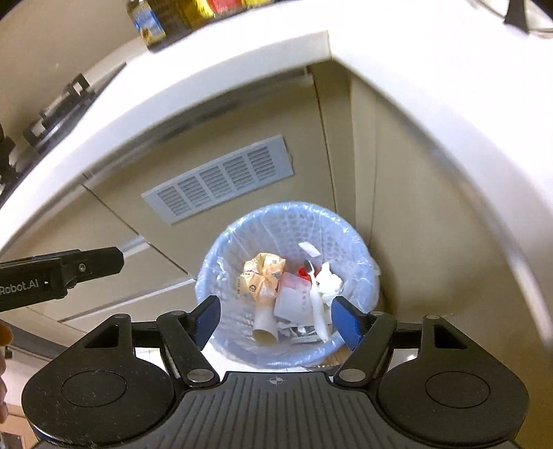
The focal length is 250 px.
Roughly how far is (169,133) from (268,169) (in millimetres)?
155

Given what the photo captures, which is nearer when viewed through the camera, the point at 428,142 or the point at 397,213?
the point at 428,142

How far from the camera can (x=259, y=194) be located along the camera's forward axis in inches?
16.41

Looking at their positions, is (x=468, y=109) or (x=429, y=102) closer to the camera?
(x=468, y=109)

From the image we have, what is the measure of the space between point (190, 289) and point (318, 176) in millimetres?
422

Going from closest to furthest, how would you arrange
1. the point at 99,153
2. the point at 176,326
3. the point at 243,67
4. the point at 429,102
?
1. the point at 176,326
2. the point at 429,102
3. the point at 243,67
4. the point at 99,153

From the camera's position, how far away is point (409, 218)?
0.267 metres

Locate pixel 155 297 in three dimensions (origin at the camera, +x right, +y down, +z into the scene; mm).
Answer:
(-310, 154, 613)

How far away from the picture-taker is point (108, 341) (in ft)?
0.232

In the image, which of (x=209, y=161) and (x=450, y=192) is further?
(x=209, y=161)

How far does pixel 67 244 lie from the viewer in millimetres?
376

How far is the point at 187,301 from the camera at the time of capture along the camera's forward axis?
0.671 meters

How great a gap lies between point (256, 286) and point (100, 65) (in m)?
0.819

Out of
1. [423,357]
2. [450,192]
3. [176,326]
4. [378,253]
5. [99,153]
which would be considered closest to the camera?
[423,357]

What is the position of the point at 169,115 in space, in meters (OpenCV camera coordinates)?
(-0.115, -0.137, 0.246)

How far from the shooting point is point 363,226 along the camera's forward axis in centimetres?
49.0

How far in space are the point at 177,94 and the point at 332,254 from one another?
334 mm

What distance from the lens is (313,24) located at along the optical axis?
21.7 centimetres

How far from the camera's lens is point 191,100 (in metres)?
0.239

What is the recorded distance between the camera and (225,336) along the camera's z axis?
12.69 inches

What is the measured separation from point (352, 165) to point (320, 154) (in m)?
0.069

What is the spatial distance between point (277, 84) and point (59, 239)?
454 mm

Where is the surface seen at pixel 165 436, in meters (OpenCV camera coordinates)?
(-0.021, 0.038, 0.035)
